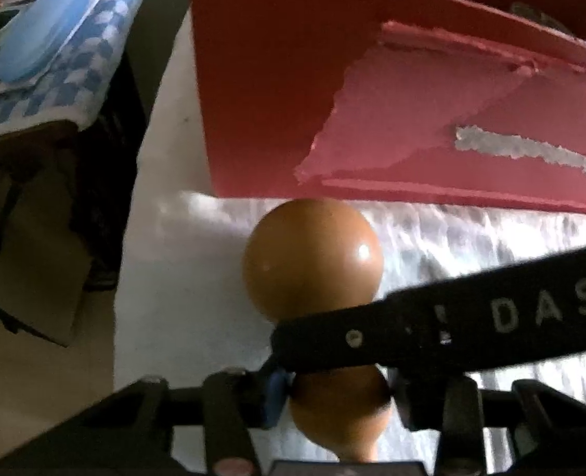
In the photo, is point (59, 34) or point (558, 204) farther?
point (59, 34)

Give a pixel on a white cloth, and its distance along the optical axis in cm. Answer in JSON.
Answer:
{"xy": [467, 238], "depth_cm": 20.2}

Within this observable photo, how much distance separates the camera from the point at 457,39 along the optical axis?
0.350 ft

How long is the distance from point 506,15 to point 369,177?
104 millimetres

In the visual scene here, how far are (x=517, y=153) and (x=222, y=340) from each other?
0.164 meters

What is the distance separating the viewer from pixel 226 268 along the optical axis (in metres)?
0.182

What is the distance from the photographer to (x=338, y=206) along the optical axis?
15.0 centimetres

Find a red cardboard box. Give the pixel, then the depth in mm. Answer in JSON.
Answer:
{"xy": [285, 87], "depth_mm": 132}

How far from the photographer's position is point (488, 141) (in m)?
0.155

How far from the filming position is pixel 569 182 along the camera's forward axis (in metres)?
0.184

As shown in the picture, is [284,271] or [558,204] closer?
[284,271]

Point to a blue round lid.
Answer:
(43, 35)

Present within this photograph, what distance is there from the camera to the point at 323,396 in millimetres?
111

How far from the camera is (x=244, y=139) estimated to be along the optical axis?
158mm

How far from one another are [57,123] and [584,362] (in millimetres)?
396

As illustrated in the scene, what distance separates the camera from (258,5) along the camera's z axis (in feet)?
0.329

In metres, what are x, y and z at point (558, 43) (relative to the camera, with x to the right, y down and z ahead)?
(0.089, -0.071, 0.099)

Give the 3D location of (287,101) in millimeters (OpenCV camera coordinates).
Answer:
(-3, -51, 138)

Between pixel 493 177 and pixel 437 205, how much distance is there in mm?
37

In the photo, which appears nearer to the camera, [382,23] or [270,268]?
[382,23]

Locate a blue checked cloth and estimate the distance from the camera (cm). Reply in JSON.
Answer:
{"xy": [93, 46], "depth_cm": 27.9}
